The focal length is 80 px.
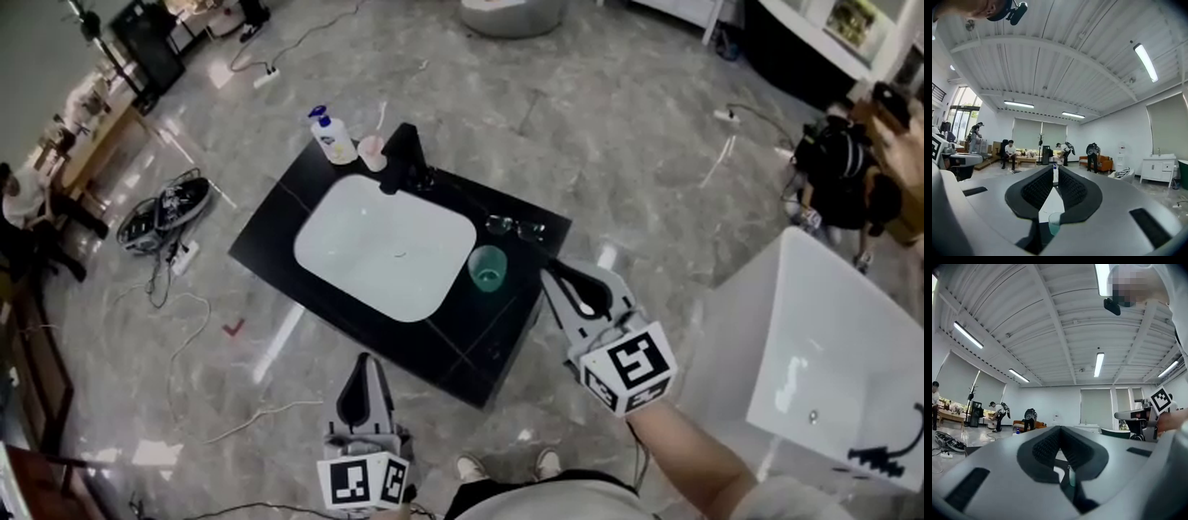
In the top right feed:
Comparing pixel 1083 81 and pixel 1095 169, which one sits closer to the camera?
pixel 1083 81

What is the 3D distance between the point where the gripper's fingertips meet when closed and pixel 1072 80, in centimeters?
228.4

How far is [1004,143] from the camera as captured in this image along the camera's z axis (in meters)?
3.414

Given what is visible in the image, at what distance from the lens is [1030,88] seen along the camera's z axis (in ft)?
7.324

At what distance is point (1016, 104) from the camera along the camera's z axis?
2560 millimetres

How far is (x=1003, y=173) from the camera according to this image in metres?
1.993

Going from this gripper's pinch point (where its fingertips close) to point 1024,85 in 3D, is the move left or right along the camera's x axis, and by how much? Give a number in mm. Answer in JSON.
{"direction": "left", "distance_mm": 1099}

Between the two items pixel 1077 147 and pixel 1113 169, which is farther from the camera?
pixel 1077 147

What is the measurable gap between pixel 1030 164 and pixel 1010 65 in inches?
163.08

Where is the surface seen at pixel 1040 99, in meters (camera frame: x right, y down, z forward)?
(-0.732, -1.061, 2.666)

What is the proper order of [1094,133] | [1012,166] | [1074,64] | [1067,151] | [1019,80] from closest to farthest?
[1074,64], [1019,80], [1012,166], [1067,151], [1094,133]

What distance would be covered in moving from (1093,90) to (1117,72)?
90.4cm

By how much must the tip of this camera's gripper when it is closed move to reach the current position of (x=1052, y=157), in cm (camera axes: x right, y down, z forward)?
(-41.4, 173.7, 422.7)

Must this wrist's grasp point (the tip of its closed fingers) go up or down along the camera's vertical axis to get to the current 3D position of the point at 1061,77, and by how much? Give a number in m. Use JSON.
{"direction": "up", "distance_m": 1.398}

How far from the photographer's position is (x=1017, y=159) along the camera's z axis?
2932 millimetres

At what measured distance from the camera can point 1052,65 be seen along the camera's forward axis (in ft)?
4.778

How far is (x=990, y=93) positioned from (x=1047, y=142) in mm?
3845

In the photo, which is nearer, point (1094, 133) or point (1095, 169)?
point (1095, 169)

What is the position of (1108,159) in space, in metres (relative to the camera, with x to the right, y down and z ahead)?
(2.163, 1.405, 2.917)

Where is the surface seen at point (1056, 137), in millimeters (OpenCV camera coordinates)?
(-211, 645, 4925)

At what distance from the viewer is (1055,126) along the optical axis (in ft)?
16.460

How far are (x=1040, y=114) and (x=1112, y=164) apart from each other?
15.367 ft

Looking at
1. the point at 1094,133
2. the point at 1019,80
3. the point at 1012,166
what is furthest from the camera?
the point at 1094,133

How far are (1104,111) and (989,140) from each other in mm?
6321

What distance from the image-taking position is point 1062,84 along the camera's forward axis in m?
2.073

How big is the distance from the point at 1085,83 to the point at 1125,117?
89.38 inches

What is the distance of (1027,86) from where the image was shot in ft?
6.996
